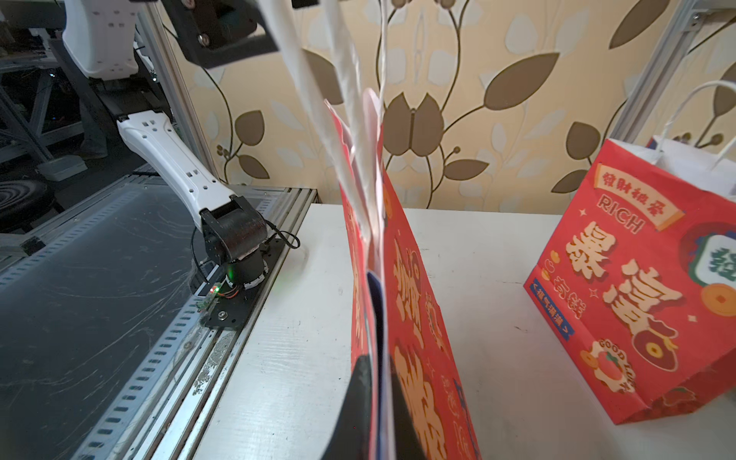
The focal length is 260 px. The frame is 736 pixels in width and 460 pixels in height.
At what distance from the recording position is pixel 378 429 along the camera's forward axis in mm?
63

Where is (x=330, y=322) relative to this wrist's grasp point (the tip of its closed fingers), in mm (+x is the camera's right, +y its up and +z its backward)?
(-72, -96, -324)

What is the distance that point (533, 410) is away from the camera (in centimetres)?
32.5

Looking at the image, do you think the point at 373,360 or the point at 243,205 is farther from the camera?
the point at 243,205

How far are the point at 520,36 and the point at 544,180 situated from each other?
323 millimetres

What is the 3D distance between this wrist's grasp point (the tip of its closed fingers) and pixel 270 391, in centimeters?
32.3

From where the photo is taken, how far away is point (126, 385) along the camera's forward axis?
34.6 centimetres

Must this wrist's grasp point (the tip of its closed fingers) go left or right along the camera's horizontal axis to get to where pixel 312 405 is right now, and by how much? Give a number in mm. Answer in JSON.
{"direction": "left", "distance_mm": 79}

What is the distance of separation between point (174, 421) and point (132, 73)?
0.439m

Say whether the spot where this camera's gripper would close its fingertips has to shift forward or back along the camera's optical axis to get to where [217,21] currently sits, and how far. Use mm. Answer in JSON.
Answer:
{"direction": "forward", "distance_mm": 87}

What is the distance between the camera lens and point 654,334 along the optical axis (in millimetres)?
272

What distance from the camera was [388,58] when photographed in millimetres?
546

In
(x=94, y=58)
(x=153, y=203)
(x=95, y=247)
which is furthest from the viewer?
(x=153, y=203)

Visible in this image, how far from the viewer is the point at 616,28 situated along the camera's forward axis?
48.1 cm

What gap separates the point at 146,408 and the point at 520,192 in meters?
0.822

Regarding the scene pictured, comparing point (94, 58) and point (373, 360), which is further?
point (94, 58)

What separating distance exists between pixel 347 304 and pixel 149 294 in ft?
1.170

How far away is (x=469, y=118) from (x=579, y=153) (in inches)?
10.93

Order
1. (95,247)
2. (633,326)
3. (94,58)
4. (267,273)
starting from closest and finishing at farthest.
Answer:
(633,326) < (94,58) < (267,273) < (95,247)

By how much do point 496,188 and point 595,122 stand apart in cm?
23.6

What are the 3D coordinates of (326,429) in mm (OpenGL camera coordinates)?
(-58, -230, -311)

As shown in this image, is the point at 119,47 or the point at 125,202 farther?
the point at 125,202

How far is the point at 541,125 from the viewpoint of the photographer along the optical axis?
588 mm

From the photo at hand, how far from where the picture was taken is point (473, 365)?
0.366 m

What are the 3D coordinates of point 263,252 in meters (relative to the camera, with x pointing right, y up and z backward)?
(-0.221, -0.050, -0.514)

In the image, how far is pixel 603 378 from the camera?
327 millimetres

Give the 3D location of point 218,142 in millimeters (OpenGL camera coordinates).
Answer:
(-420, 207, -692)
